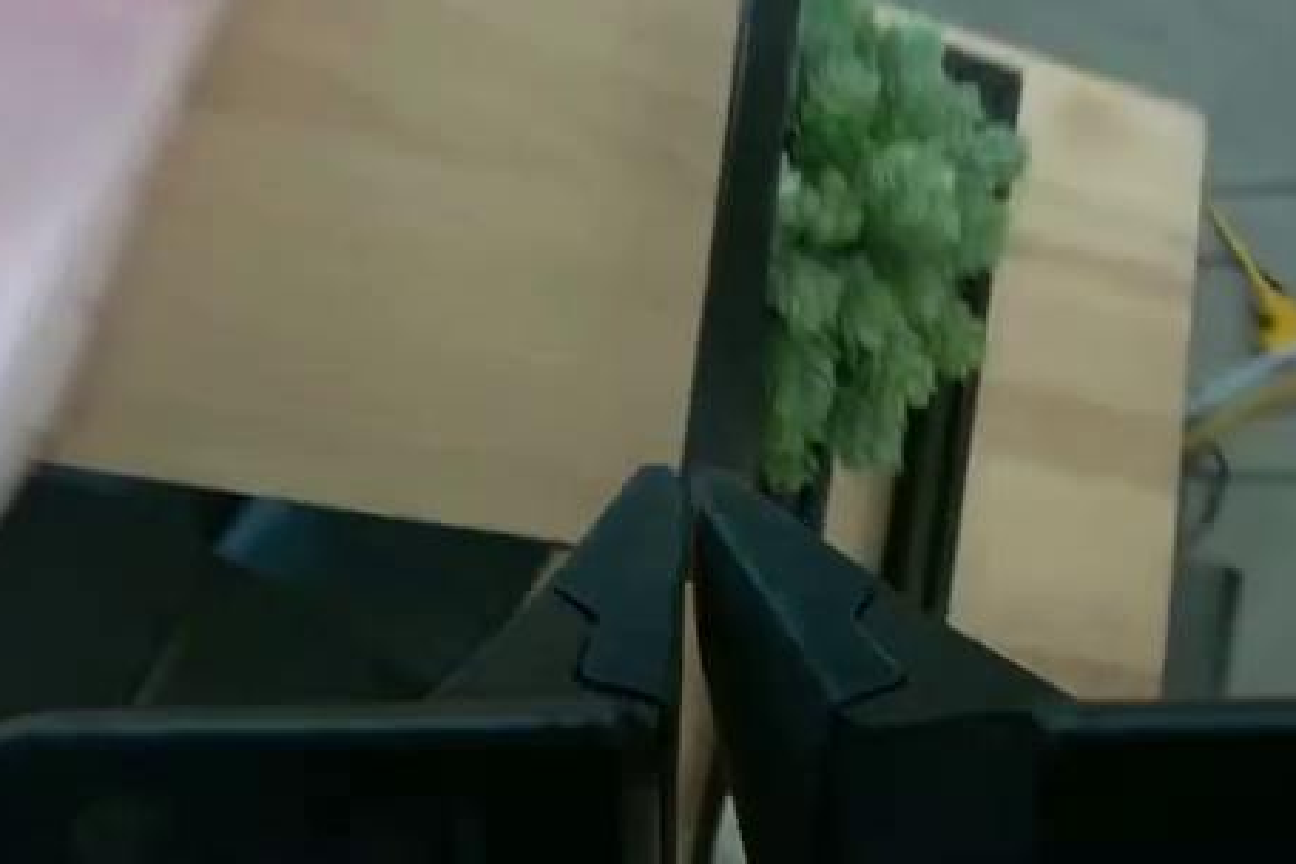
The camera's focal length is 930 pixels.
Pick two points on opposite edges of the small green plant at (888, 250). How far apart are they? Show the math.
Actual span ≈ 13.4 cm
Edges: (855, 467), (925, 18)
Apparent span = √((925 - 855)² + (467 - 18)²) = 454 px
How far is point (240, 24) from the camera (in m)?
0.199
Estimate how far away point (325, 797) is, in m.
0.035
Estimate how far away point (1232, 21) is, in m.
1.619
